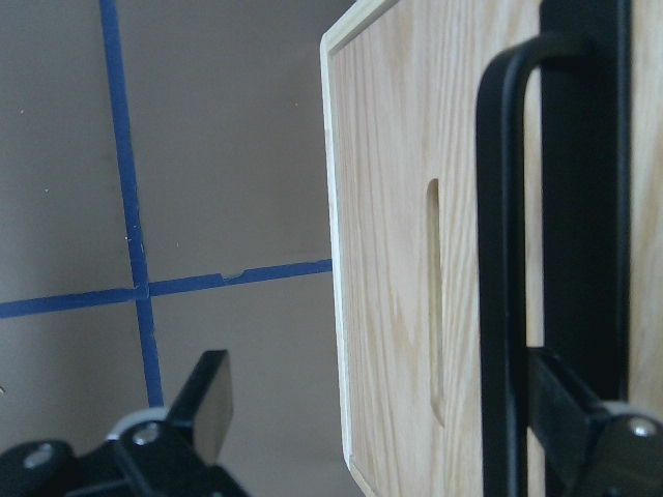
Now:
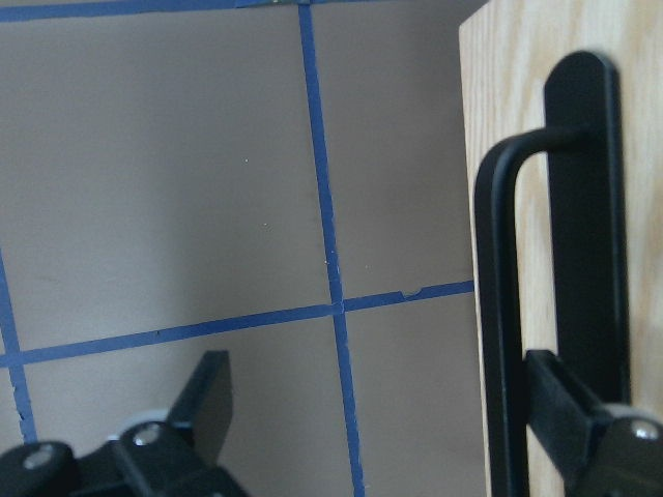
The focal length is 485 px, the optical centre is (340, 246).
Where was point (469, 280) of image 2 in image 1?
[303, 261]
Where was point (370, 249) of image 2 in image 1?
[182, 224]
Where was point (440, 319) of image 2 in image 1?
[266, 305]
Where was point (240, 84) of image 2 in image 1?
[14, 17]
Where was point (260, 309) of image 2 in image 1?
[41, 292]
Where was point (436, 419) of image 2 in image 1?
[262, 417]
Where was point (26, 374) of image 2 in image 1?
out of view
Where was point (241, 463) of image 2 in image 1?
hidden
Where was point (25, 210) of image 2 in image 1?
out of view
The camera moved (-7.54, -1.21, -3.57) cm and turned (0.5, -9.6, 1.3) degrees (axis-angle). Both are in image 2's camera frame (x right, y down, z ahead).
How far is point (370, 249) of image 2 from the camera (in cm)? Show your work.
In image 1: (182, 224)
Lens distortion: small
Corrected for the turn = (182, 224) rotated by (-0.5, 9.6, -1.3) degrees = (268, 232)
Shift in x = 268 − 370 = -102 px
Pixels from centre = 268 − 340 = -72 px
Depth = (focal length × move right − pixels from centre × move ahead) ÷ shift = (485 × (-7.54) − (-72) × (-3.57)) ÷ (-102) = (-3656.9 − 257.04) ÷ (-102) = -3913.94 ÷ (-102) = 38.4 cm
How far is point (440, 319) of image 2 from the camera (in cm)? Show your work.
In image 1: (266, 305)
Lens distortion: small
Corrected for the turn = (266, 305) rotated by (-0.5, 9.6, -1.3) degrees = (349, 309)
Shift in x = 349 − 440 = -91 px
Pixels from centre = 349 − 340 = 9 px
Depth = (focal length × move right − pixels from centre × move ahead) ÷ shift = (485 × (-7.54) − 9 × (-3.57)) ÷ (-91) = (-3656.9 − (-32.13)) ÷ (-91) = -3624.77 ÷ (-91) = 39.8 cm
